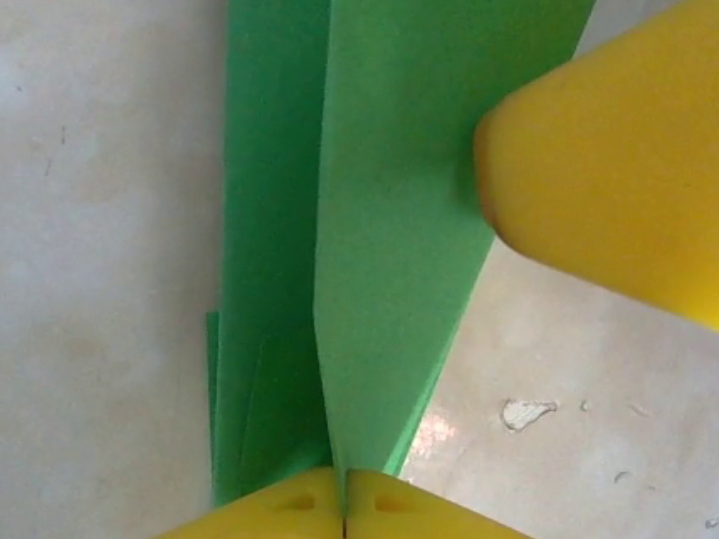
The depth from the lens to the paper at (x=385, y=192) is 8.8 cm.
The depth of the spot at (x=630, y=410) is 13.1 cm.
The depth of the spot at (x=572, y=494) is 12.4 cm.
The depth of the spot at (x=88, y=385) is 8.6 cm.
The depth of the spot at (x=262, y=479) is 9.0 cm.
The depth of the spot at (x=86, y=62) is 8.5 cm.
